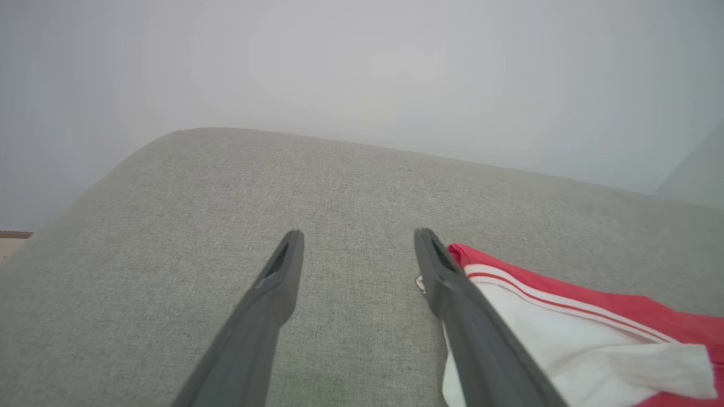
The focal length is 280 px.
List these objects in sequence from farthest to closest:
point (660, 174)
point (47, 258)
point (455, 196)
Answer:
point (660, 174), point (455, 196), point (47, 258)

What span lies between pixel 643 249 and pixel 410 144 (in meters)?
0.369

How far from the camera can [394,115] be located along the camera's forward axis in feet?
1.678

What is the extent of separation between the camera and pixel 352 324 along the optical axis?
0.178m

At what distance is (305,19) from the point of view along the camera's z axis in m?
0.412

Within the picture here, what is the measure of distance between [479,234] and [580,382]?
0.122 metres

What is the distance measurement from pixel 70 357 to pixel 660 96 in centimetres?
83.6

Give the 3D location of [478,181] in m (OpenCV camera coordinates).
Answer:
(0.143, -0.015, 0.322)

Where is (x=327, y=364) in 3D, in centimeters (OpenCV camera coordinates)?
(-1.7, 10.0, 15.9)

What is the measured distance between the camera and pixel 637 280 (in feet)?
0.723

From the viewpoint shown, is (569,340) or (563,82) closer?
(569,340)

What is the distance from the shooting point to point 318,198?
0.892ft

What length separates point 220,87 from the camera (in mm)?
472

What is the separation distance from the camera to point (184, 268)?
199 mm

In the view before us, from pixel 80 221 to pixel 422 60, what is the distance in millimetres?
478

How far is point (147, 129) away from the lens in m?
0.513

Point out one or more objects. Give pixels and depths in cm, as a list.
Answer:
- garment [571,334]: 18.4 cm

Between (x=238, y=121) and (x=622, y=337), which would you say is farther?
(x=238, y=121)
